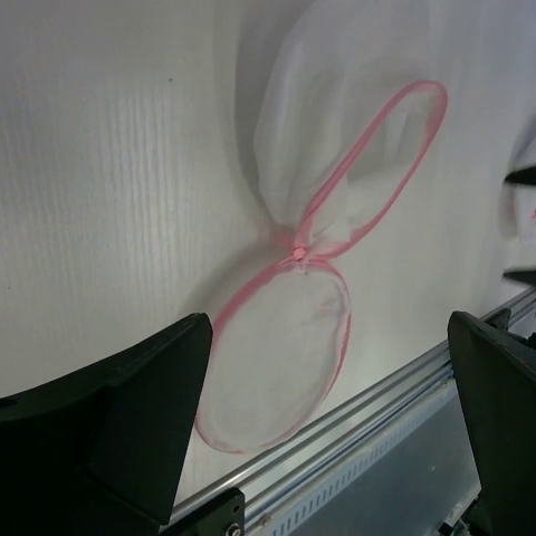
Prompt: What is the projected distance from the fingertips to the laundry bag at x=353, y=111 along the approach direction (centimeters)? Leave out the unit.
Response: 22.8

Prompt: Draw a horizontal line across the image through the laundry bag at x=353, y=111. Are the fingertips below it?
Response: yes

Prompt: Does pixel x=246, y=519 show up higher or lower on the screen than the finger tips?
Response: lower

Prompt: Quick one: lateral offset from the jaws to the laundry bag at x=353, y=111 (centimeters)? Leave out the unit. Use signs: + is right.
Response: +1.9

